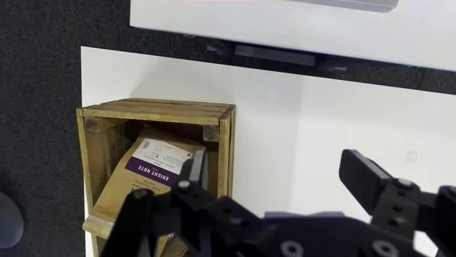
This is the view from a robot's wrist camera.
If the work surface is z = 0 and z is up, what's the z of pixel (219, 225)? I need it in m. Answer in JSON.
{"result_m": 0.384}
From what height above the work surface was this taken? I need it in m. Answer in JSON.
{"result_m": 0.457}
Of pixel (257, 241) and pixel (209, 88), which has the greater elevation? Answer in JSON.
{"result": "pixel (257, 241)"}
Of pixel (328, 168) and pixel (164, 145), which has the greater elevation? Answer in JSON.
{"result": "pixel (164, 145)"}
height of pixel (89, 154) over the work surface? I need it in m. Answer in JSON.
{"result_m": 0.133}
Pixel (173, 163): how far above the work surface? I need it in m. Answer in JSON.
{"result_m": 0.073}
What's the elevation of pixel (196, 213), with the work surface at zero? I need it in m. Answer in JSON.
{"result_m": 0.373}
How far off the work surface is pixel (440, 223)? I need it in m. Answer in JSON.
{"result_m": 0.351}
